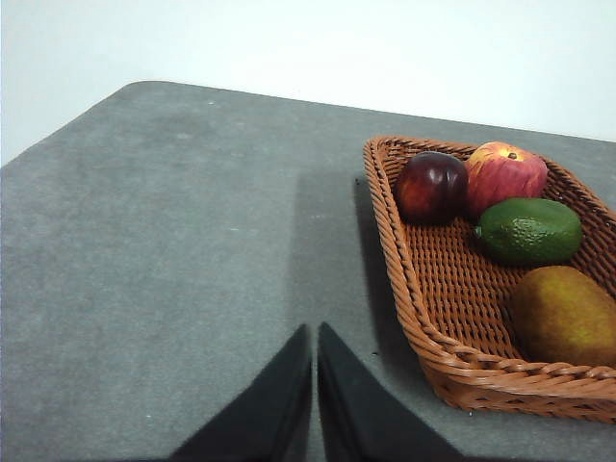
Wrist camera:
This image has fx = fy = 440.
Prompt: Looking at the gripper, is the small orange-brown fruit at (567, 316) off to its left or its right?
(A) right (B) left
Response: A

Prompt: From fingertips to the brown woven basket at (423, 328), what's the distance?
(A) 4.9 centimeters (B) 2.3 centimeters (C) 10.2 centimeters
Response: C

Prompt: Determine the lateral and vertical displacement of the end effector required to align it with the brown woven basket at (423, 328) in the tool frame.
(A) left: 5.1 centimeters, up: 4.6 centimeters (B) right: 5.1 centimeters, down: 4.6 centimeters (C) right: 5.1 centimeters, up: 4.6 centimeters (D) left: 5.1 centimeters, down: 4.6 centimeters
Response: B

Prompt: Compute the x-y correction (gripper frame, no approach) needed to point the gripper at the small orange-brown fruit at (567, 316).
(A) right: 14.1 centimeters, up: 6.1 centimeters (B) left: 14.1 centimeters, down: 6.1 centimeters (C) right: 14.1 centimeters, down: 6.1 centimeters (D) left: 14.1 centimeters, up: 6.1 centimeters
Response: C

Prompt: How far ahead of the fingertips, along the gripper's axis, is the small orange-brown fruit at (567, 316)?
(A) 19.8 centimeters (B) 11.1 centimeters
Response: B

